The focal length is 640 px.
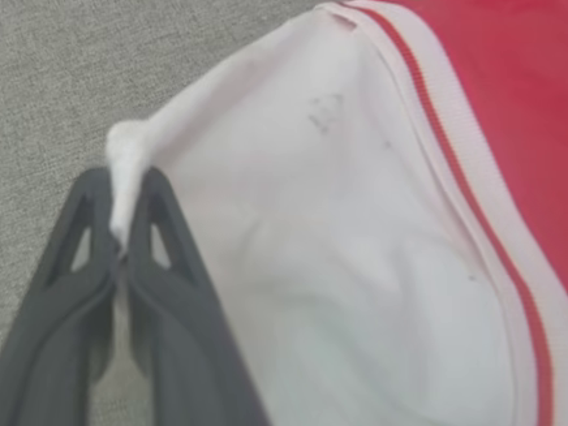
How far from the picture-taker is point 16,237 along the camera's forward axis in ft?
0.628

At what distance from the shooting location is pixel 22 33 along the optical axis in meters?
0.219

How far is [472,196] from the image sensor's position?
180 millimetres

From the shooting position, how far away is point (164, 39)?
0.222 metres

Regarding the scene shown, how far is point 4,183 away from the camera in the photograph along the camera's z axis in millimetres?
197

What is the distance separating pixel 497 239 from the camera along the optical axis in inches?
6.93

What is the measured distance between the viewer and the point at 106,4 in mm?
227

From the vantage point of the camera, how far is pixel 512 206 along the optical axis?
0.602 ft
